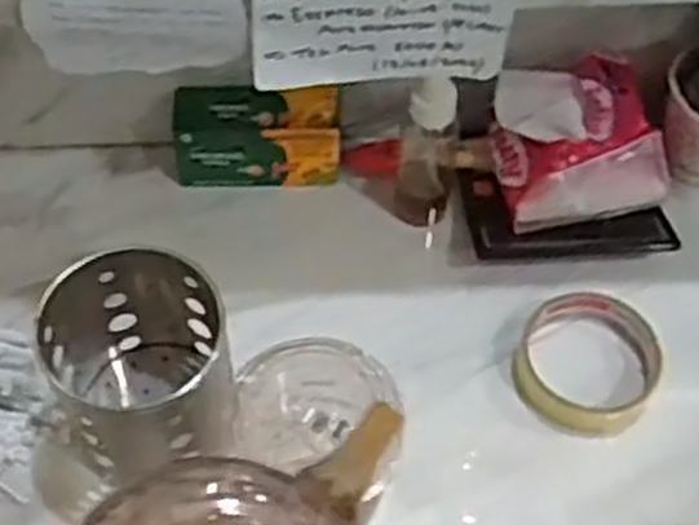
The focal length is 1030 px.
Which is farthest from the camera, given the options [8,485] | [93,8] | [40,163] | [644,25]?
[40,163]

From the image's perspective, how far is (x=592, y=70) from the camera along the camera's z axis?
2.199ft

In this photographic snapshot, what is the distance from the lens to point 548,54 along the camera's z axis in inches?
27.79

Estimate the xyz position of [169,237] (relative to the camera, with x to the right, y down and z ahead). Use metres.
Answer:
(-0.123, -0.017, 0.699)

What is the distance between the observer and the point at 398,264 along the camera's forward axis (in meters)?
0.701

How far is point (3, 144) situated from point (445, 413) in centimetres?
37.5

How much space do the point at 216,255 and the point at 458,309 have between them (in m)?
0.162

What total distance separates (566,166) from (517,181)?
0.037 meters

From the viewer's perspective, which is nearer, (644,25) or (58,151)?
(644,25)

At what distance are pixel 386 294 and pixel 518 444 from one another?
12.4 centimetres

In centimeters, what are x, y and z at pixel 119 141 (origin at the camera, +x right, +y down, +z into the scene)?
(-16.8, -8.8, 74.2)

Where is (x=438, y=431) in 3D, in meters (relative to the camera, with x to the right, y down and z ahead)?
(0.054, 0.103, 0.643)

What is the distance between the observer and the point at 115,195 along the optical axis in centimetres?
72.7

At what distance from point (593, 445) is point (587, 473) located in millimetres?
18

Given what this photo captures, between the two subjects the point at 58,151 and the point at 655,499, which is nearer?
the point at 655,499

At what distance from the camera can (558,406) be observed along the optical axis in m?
0.648

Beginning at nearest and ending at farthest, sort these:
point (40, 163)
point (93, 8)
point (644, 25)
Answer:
1. point (93, 8)
2. point (644, 25)
3. point (40, 163)

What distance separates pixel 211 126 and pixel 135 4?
19.5 centimetres

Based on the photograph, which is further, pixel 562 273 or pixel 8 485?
pixel 562 273

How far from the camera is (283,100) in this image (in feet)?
2.289

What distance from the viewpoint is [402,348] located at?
0.663 meters

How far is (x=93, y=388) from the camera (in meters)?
0.618

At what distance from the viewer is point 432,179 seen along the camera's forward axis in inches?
26.69
